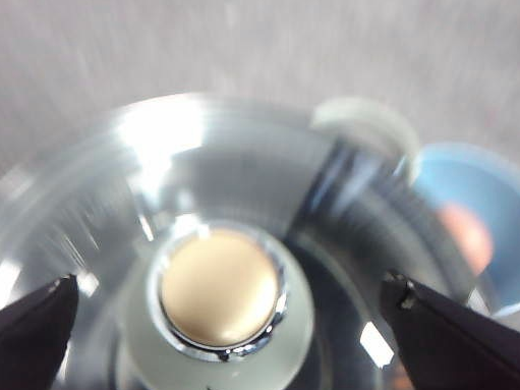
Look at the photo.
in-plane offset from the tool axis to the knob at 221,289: Left 0 cm, then down 1 cm
